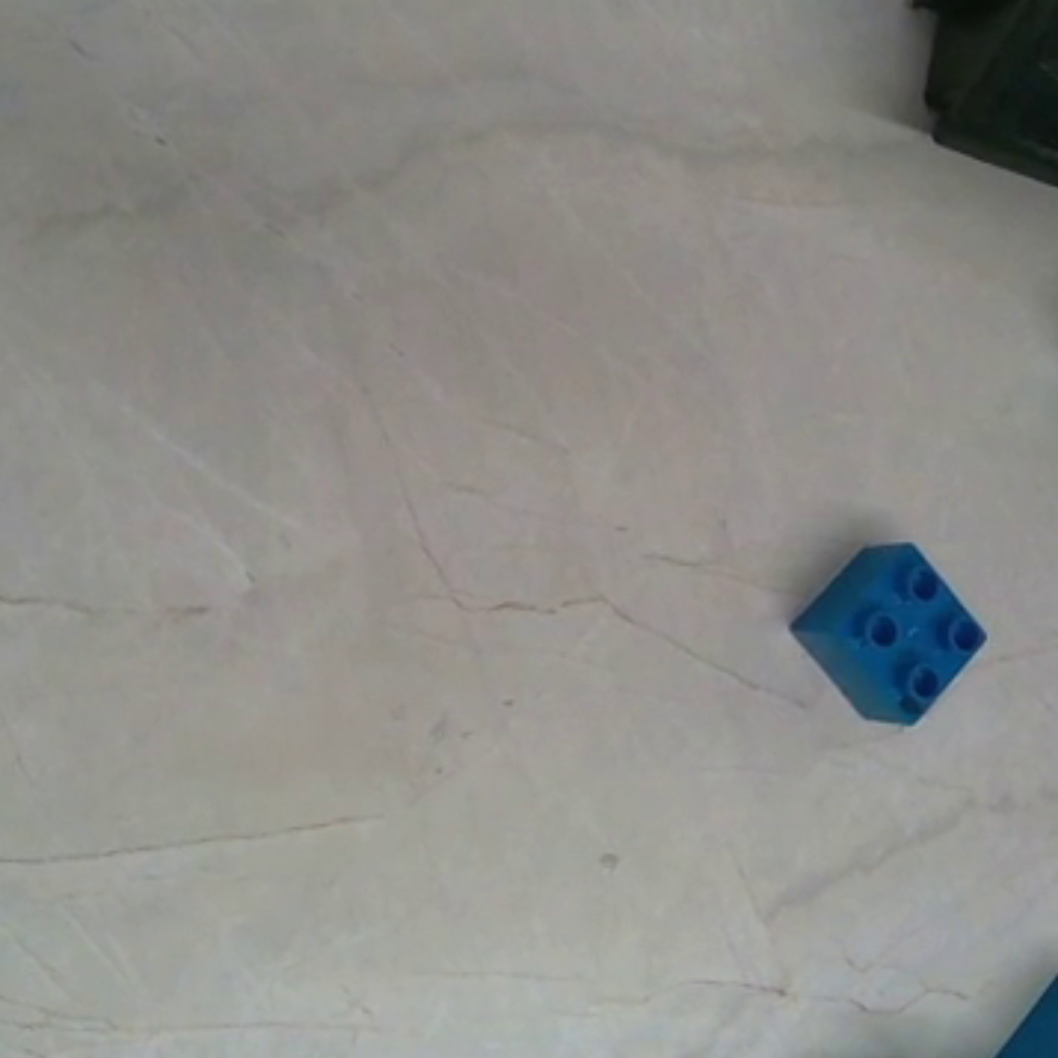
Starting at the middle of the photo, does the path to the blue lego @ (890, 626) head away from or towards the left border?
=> away from
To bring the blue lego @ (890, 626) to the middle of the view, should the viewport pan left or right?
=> right
